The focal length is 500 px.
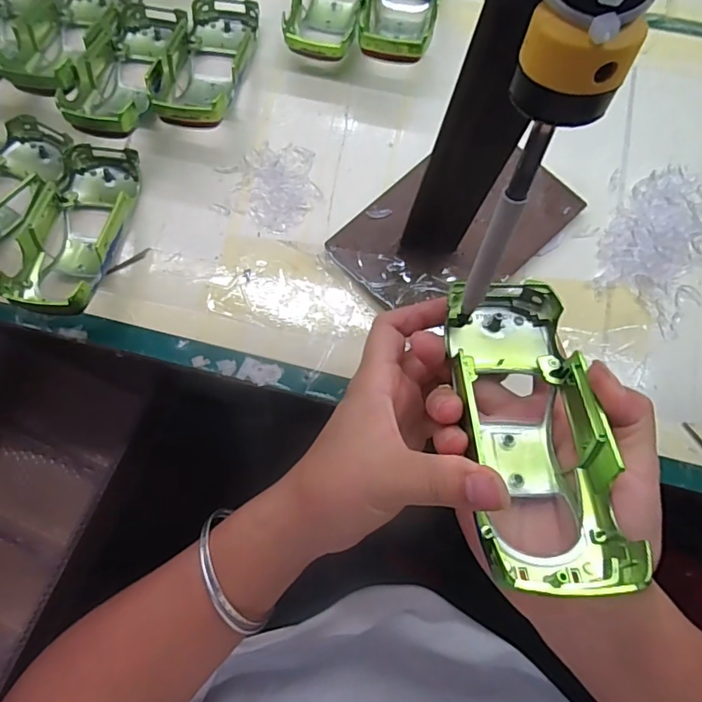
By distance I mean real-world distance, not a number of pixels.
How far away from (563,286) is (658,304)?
0.059m

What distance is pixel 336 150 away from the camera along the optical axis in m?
0.357

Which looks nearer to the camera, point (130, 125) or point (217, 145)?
point (130, 125)

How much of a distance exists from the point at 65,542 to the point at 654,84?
0.606m

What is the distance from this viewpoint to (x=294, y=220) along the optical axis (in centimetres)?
34.3

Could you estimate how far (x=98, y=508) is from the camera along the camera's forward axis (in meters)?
0.436

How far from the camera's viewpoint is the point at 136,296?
323 millimetres

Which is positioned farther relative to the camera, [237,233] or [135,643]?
[237,233]

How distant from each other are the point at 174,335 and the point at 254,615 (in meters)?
0.174

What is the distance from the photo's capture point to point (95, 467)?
1.469ft

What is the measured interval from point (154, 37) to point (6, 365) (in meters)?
0.349

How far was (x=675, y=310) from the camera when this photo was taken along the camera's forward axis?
342 mm

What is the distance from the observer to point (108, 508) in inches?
17.60

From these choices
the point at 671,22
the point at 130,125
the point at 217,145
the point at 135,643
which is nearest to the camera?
the point at 135,643

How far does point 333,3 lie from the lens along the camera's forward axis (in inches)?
15.02

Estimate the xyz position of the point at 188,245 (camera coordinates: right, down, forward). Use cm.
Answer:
(-11.5, -7.4, 33.5)

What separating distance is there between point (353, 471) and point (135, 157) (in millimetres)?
275

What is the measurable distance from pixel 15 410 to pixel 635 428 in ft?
1.760

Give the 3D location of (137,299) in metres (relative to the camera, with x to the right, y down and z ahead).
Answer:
(-0.146, -0.036, 0.323)

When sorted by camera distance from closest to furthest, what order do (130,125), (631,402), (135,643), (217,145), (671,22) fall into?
(631,402) < (135,643) < (130,125) < (217,145) < (671,22)

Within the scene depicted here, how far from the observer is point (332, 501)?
0.689ft

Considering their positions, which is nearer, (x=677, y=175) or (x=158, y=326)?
(x=158, y=326)

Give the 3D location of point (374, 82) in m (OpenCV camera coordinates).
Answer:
(0.016, -0.204, 0.371)
